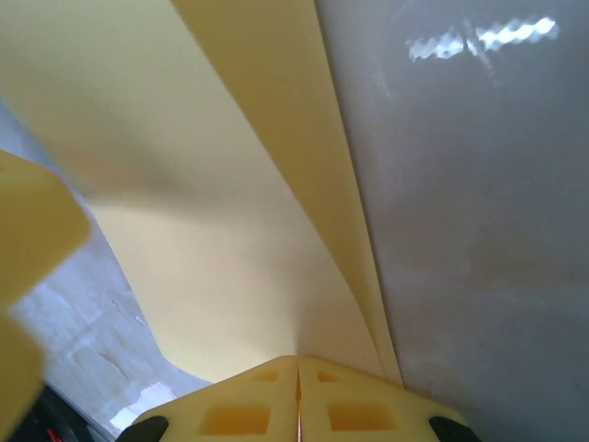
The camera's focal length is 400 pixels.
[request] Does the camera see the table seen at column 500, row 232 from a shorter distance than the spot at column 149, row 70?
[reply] Yes
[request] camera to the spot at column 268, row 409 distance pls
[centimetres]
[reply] Roughly 6.8cm
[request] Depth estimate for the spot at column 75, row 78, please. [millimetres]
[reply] Roughly 98mm
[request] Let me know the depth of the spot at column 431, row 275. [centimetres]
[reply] Roughly 6.0cm
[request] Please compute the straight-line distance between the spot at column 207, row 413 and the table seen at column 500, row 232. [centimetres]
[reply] Roughly 5.4cm
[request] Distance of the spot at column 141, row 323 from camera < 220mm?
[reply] Yes
